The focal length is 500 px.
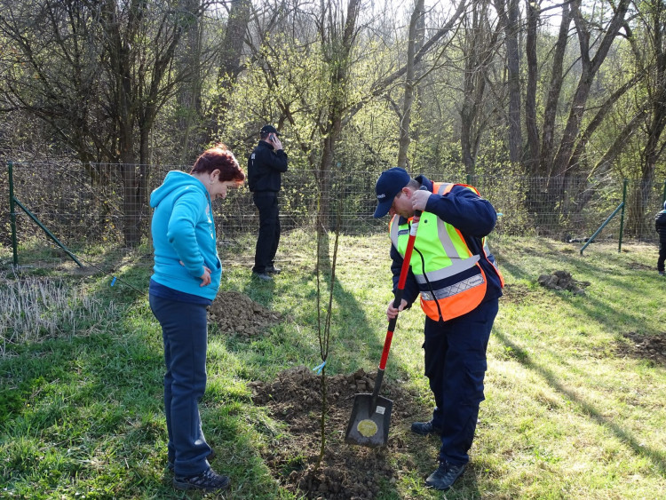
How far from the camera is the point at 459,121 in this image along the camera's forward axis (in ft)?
76.2

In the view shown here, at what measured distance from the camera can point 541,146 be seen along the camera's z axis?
53.1 ft

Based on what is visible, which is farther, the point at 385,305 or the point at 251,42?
the point at 251,42

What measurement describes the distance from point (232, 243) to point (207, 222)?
271 inches

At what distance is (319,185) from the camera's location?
1017 centimetres

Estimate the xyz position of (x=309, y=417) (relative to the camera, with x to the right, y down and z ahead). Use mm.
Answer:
(-176, 1253, 3729)

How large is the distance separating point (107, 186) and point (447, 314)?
720 centimetres

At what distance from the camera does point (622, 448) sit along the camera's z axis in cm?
348

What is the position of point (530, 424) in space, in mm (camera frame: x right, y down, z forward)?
(1487, 1317, 3758)

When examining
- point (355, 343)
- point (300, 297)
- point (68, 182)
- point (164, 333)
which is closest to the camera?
point (164, 333)

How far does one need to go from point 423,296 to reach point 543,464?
138 cm

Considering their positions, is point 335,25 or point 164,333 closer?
point 164,333

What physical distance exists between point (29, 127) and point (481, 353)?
939cm

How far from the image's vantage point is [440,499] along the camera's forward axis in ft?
9.52

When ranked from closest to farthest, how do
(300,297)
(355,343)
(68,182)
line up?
(355,343)
(300,297)
(68,182)

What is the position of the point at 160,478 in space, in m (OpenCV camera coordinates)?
(-1.01, 1.33, 2.91)

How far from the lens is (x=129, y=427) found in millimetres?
3338

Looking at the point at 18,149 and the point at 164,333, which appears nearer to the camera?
the point at 164,333

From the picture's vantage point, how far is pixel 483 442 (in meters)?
3.49

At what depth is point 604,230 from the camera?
538 inches

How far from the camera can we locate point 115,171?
335 inches

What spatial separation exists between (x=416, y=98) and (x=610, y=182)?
21.5 feet

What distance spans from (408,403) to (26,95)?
828 cm
